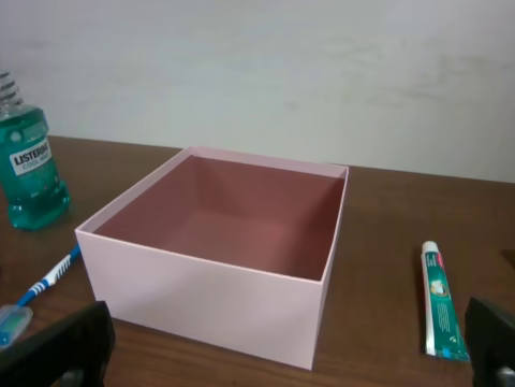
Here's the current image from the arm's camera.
How far forward of the tool tip is the container near 208,246, along the tool axis (centimeters)? Answer: 26.7
How far forward of the tool tip is the teal Listerine mouthwash bottle, along the tool axis (centimeters)? Answer: 28.4
How far forward of the tool tip is the toothpaste tube near 446,345, along the tool axis (centimeters)? Answer: 13.5
How far to the side of the end effector does the teal Listerine mouthwash bottle lie (centimeters)? Answer: left by 28.6
